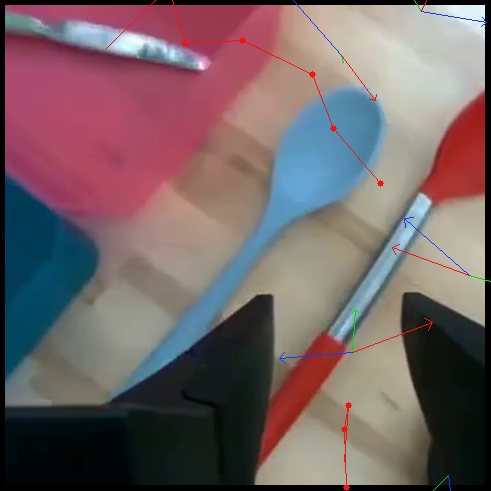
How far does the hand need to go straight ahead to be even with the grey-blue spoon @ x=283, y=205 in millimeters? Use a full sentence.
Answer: Ignoring sideways offset, the grey-blue spoon @ x=283, y=205 is ahead of the fingertips along the gripper's pointing direction by 155 millimeters.
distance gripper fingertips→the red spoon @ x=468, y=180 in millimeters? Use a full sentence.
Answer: The straight-line distance between the gripper tips and the red spoon @ x=468, y=180 is 199 millimeters.
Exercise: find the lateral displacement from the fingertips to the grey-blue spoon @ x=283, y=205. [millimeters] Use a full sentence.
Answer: The sideways correction needed to align the end effector with the grey-blue spoon @ x=283, y=205 is 24 millimeters left.
